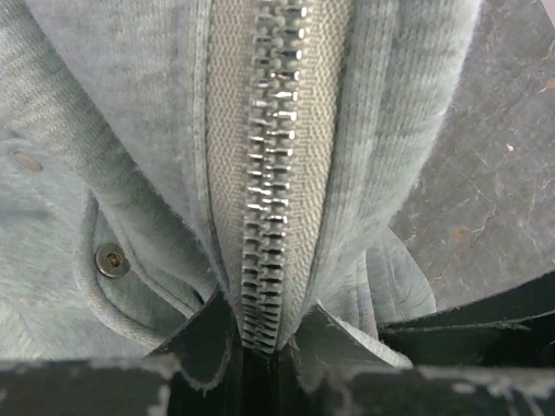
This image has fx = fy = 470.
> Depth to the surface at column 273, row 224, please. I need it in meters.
Looks like 0.083 m.
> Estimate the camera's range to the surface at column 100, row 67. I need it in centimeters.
I'd estimate 8.7 cm.
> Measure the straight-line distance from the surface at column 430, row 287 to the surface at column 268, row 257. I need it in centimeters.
Roughly 39.8 cm.
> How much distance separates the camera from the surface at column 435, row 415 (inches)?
Around 1.2 in.
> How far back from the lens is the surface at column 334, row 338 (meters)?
Maybe 0.086 m.
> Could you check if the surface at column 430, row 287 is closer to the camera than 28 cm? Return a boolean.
False
